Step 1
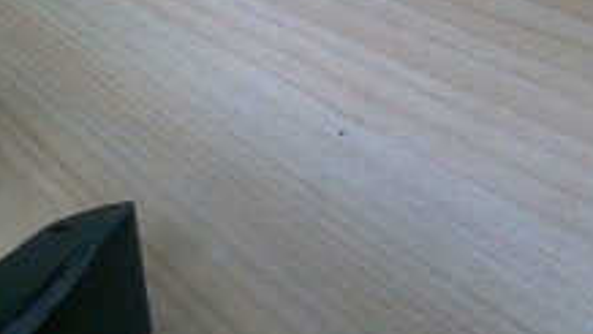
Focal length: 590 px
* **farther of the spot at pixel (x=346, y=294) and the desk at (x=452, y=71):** The desk at (x=452, y=71)
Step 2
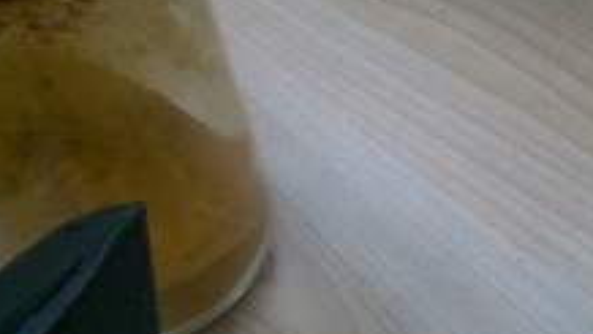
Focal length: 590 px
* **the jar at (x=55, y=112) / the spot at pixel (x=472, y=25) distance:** 18.3 centimeters
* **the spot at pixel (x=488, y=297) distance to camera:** 17.0 centimeters
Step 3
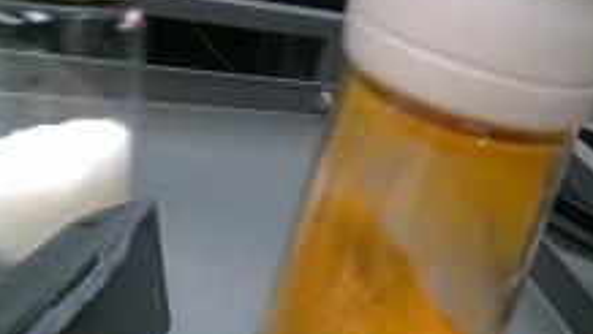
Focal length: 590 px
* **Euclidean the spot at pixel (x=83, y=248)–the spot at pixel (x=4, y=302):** 1.3 centimeters
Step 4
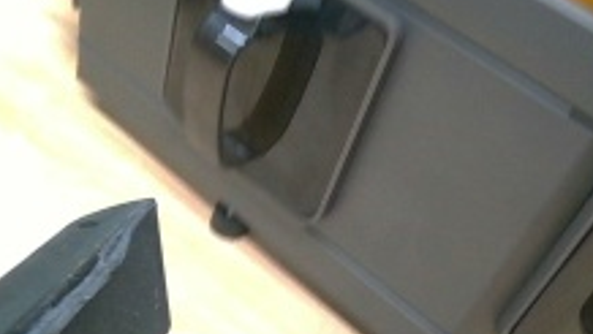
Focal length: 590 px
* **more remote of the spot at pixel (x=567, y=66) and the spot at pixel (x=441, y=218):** The spot at pixel (x=441, y=218)
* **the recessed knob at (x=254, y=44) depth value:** 16.6 centimeters
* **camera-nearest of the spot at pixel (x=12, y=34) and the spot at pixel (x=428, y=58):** The spot at pixel (x=428, y=58)
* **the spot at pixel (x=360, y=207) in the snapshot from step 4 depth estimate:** 18.1 centimeters
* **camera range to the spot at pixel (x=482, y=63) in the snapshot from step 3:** 11.7 centimeters
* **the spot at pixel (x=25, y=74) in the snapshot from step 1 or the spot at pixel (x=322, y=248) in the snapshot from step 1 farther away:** The spot at pixel (x=25, y=74) in the snapshot from step 1
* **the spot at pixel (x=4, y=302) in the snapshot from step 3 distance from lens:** 6.9 centimeters
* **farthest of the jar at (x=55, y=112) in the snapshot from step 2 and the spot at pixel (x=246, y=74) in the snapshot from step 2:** The spot at pixel (x=246, y=74) in the snapshot from step 2
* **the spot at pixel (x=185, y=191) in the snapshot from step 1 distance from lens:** 15.0 centimeters
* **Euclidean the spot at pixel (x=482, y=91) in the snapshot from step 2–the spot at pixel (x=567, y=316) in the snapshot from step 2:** 9.2 centimeters
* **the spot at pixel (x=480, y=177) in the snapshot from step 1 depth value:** 14.2 centimeters
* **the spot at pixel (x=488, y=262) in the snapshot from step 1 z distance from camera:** 13.2 centimeters
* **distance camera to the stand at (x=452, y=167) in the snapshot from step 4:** 15.4 centimeters
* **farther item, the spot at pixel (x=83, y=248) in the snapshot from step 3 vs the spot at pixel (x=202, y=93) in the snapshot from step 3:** The spot at pixel (x=202, y=93) in the snapshot from step 3
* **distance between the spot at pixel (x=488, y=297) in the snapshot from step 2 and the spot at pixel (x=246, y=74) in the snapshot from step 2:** 12.1 centimeters
